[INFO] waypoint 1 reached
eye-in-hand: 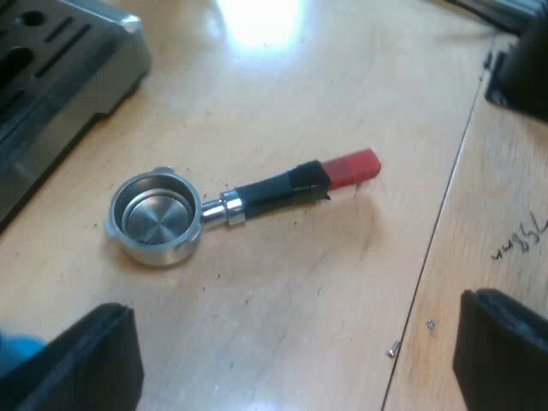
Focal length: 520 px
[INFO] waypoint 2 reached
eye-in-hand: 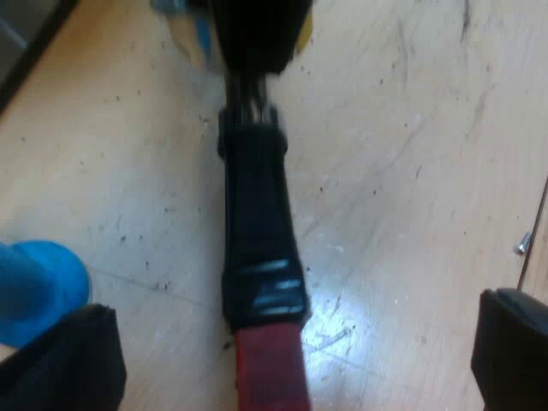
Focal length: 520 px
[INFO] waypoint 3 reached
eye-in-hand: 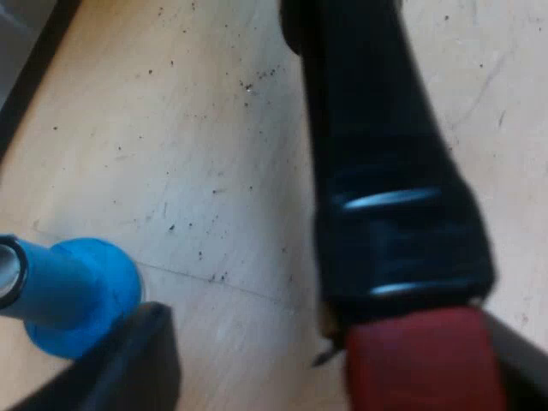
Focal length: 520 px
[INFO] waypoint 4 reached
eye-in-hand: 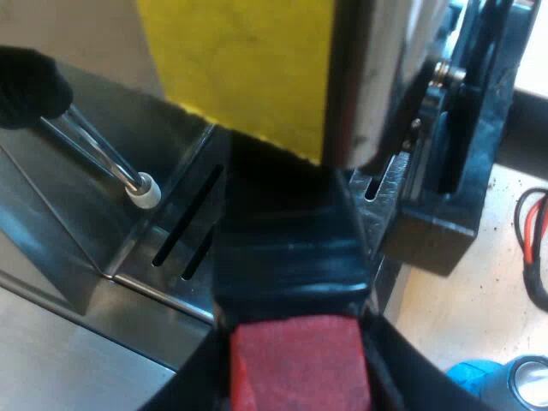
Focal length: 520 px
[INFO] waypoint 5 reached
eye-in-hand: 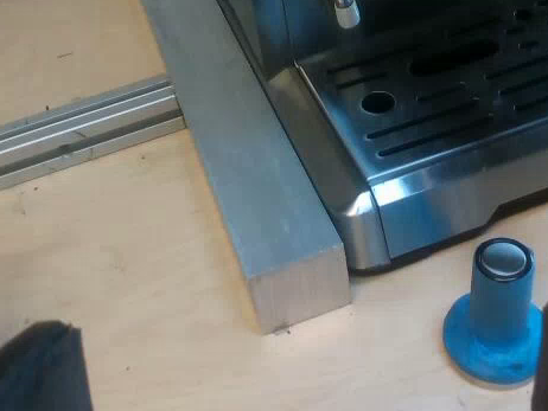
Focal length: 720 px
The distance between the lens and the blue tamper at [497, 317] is 31.5 cm.
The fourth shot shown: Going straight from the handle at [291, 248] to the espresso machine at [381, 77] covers 3.3 cm.
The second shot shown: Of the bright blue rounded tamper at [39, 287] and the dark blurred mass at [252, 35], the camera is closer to the dark blurred mass.
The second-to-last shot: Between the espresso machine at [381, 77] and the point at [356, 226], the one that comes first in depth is the espresso machine at [381, 77].
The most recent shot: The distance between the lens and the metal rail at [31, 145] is 48.5 cm.
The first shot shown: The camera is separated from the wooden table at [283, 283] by 37.3 cm.
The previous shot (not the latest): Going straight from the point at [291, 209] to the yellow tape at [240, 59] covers 3.0 cm.
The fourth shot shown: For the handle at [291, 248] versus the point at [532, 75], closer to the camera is the handle at [291, 248].
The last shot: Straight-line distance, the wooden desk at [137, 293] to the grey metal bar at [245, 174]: 9.3 cm.
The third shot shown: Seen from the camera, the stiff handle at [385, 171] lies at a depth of 8.0 cm.
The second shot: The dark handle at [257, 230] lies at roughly 15.7 cm from the camera.
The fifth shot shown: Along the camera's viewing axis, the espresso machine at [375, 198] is 36.1 cm out.
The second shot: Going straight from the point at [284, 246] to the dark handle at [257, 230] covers 1.0 cm.
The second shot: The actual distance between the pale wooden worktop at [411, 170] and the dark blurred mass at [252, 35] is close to 15.2 cm.
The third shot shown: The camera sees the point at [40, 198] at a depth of 24.3 cm.
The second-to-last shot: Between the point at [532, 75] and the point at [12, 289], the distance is 37.3 cm.
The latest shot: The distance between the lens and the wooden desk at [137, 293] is 41.3 cm.
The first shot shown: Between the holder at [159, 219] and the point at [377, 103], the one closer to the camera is the holder at [159, 219].
